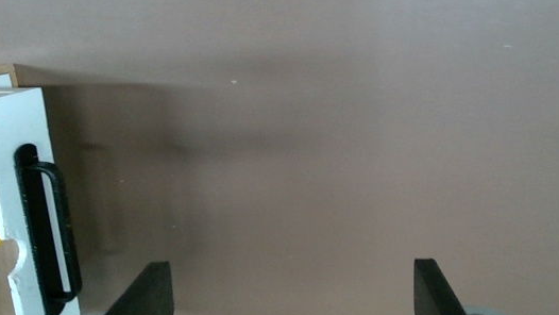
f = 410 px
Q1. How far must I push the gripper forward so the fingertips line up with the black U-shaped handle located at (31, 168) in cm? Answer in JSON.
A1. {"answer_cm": 25.7}

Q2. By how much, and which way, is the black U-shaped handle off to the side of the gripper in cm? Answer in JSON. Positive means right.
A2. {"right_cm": -28.5}

